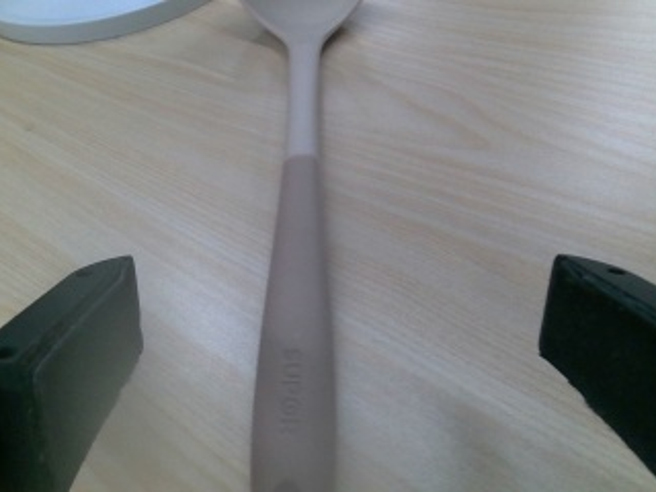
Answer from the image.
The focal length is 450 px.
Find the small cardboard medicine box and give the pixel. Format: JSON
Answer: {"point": null}
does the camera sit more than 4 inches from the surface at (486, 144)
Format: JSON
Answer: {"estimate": true}
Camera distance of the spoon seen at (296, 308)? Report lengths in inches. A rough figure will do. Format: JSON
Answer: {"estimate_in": 6}
